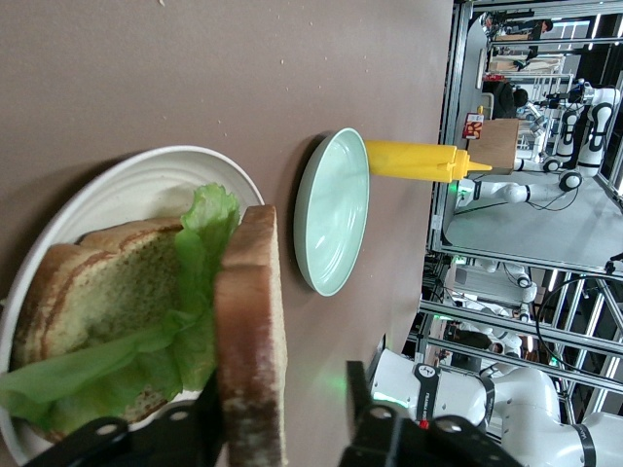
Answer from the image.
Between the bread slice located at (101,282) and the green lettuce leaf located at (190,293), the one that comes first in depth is the bread slice.
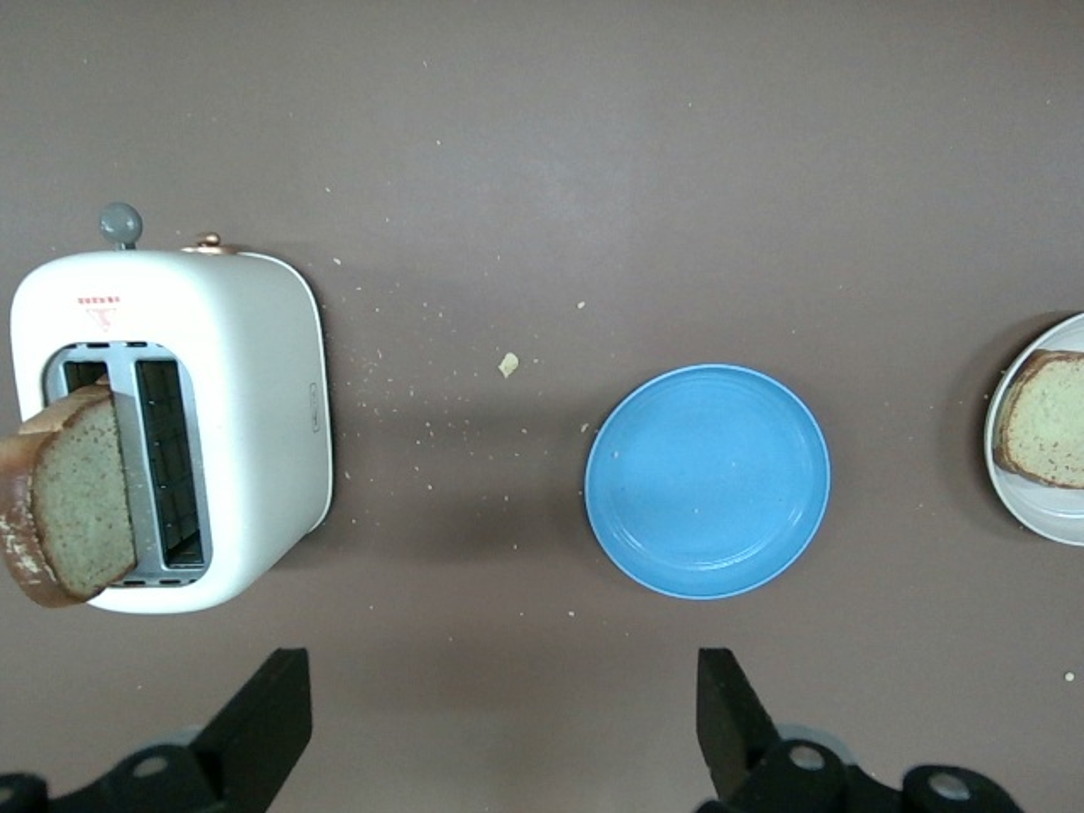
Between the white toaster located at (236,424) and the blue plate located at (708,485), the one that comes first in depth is the white toaster.
